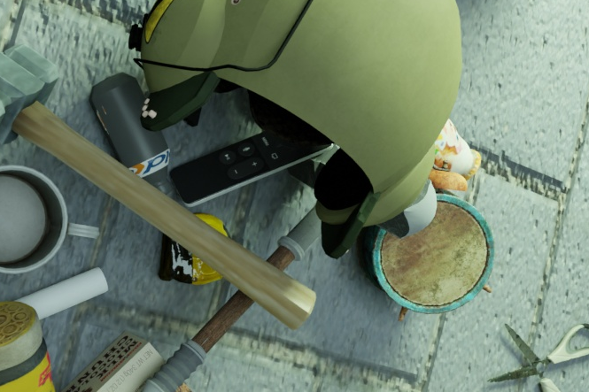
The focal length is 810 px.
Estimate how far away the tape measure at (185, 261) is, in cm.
73.3
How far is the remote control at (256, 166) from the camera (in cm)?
73.3
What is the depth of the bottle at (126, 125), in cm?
70.3
